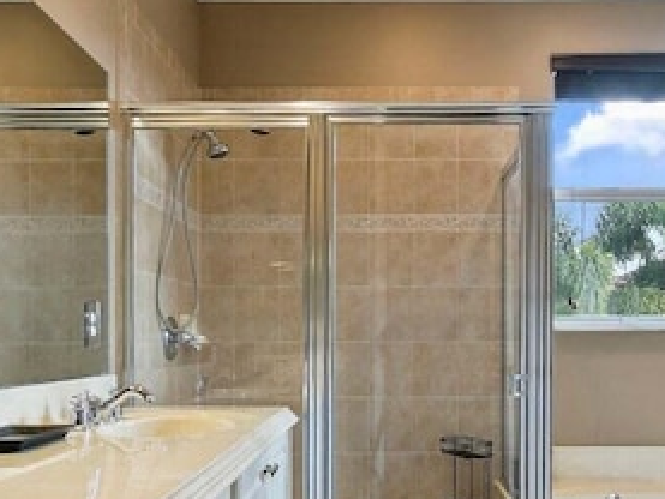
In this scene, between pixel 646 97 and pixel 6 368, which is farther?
pixel 646 97

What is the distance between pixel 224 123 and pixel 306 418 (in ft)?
3.25

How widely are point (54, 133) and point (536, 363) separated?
1.55m

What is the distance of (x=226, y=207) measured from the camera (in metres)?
3.09

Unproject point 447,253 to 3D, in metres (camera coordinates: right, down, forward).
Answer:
(0.48, 0.02, 3.22)

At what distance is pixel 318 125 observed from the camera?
2518 mm

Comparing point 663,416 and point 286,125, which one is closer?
point 286,125

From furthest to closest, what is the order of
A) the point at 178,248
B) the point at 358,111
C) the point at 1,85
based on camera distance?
the point at 178,248, the point at 358,111, the point at 1,85

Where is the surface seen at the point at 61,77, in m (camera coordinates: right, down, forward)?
(-0.66, -0.42, 1.94)

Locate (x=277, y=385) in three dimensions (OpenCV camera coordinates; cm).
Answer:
(-20, 50, 281)

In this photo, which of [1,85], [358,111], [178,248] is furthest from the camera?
[178,248]

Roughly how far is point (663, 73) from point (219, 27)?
1897 millimetres

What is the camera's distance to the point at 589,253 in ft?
11.2

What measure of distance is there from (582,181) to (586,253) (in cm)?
31

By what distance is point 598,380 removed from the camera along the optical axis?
329 centimetres

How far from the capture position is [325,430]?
2453mm

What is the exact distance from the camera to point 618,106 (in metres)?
3.43

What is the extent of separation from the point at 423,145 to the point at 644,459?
63.6 inches

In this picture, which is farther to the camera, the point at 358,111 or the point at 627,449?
the point at 627,449

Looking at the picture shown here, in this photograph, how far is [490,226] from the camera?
3009 millimetres

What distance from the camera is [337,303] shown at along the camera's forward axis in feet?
9.11

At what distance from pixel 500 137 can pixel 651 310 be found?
1.17 m

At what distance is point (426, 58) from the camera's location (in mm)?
3379
